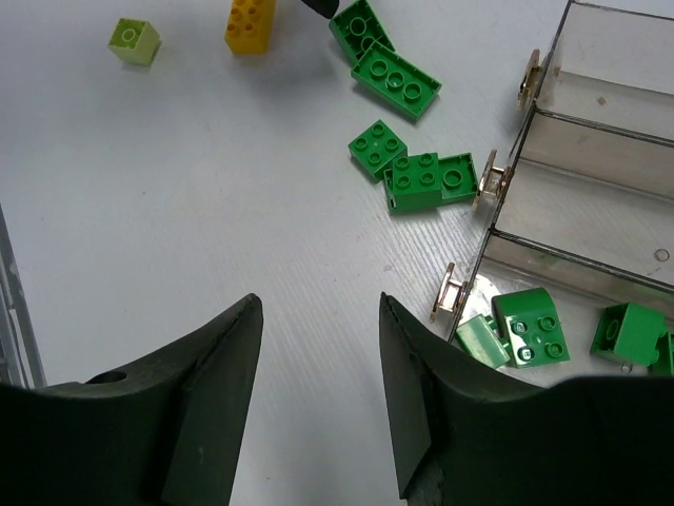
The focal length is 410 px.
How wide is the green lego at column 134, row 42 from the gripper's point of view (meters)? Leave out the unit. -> 0.041
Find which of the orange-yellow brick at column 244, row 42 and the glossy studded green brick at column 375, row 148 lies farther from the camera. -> orange-yellow brick
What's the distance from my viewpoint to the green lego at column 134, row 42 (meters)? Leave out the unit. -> 0.373
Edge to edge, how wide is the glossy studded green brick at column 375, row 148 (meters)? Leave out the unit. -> 0.035
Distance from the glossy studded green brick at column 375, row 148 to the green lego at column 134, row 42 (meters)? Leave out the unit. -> 0.253
